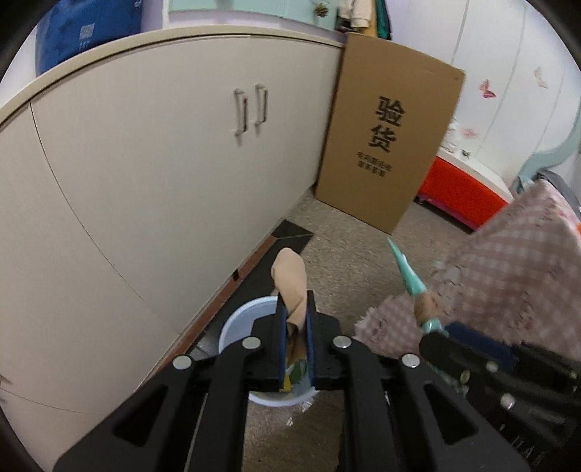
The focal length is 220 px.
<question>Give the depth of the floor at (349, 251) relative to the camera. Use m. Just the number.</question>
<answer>0.931</answer>
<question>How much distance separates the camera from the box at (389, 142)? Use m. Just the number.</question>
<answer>0.740</answer>
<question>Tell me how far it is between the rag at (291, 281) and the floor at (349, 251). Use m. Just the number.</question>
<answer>0.852</answer>
